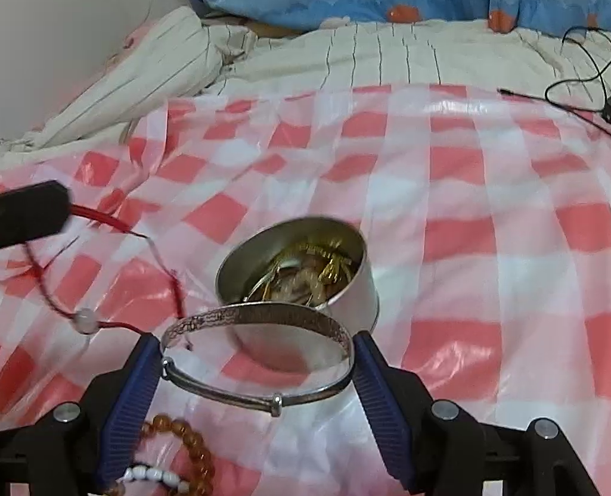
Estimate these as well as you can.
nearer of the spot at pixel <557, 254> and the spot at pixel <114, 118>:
The spot at pixel <557, 254>
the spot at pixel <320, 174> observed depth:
0.382 meters
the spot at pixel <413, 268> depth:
0.254 meters
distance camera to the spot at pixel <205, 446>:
0.178 meters
